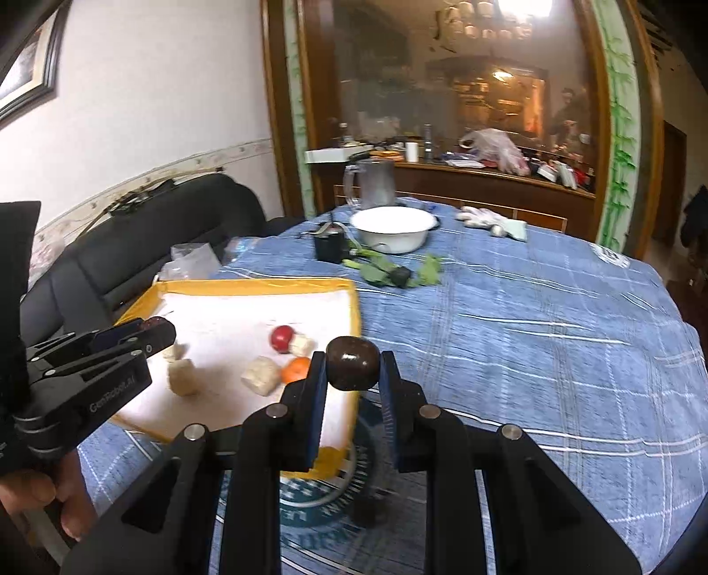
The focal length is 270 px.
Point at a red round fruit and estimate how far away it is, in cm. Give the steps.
Location: (281, 336)
Opposite edges: (276, 351), (285, 325)
Size in the image = √((285 - 276)² + (351 - 325)²) = 28 px
Actual size ≈ 2.9 cm
Depth = focal length · actual size / size in the image = 270 · 2.9 / 28 = 28.0 cm
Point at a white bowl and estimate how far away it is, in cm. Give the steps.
Location: (387, 234)
Opposite edges: (358, 230), (429, 230)
Size in the image = 429 - 358 = 71 px
Actual size ≈ 11.7 cm
Depth = focal length · actual size / size in the image = 270 · 11.7 / 71 = 44.5 cm
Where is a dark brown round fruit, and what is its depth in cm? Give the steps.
Location: (352, 358)
Opposite edges: (353, 336), (353, 390)
Size in the image = 390 - 336 = 54 px
Actual size ≈ 2.4 cm
Depth = focal length · actual size / size in the image = 270 · 2.4 / 54 = 12.0 cm
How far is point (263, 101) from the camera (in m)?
1.319
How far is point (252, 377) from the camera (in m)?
0.227
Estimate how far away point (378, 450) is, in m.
0.191
